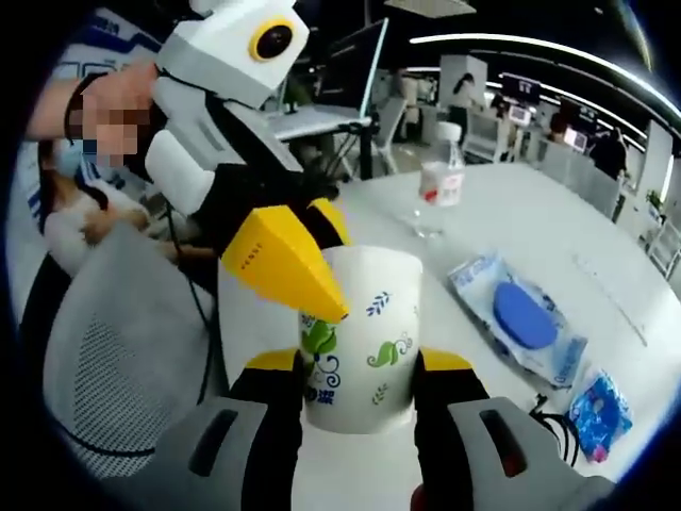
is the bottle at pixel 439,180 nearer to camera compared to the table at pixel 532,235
Yes
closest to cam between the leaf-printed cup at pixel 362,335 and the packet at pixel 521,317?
The leaf-printed cup
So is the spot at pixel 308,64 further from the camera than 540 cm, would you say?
No
